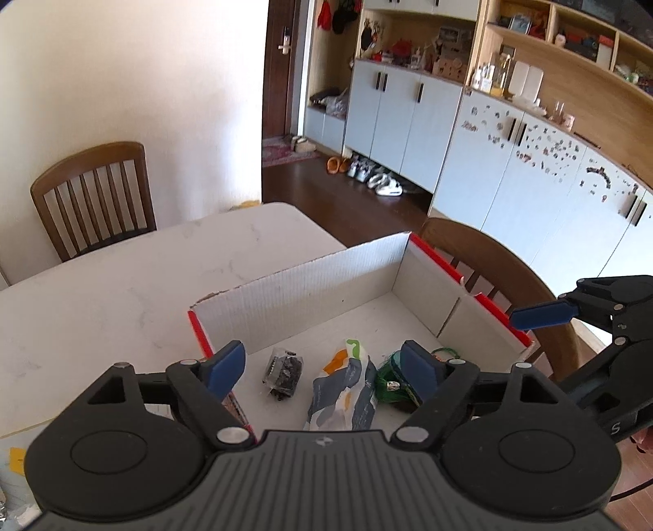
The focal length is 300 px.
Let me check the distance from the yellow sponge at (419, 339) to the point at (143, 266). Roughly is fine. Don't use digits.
no yellow sponge in view
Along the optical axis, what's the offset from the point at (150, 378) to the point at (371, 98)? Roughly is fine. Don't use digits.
one hundred ninety-eight centimetres
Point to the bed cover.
bed cover not visible
